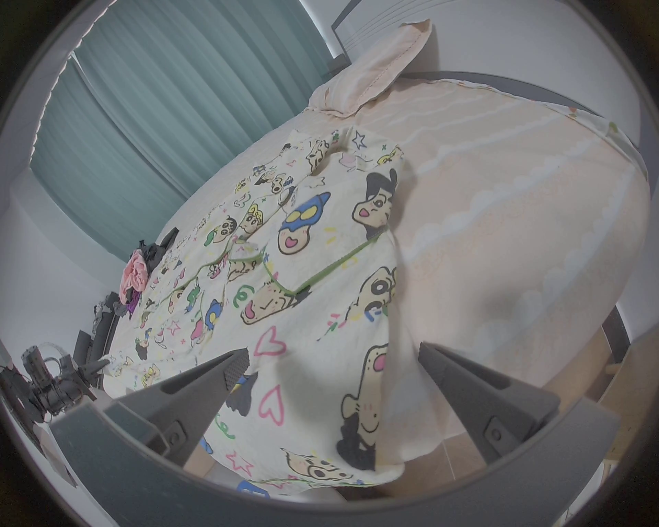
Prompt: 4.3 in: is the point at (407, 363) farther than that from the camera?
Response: Nope.

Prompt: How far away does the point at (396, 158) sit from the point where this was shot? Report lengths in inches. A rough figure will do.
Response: 6

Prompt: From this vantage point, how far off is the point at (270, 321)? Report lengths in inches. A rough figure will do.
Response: 5

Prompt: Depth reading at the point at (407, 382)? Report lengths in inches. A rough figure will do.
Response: 3

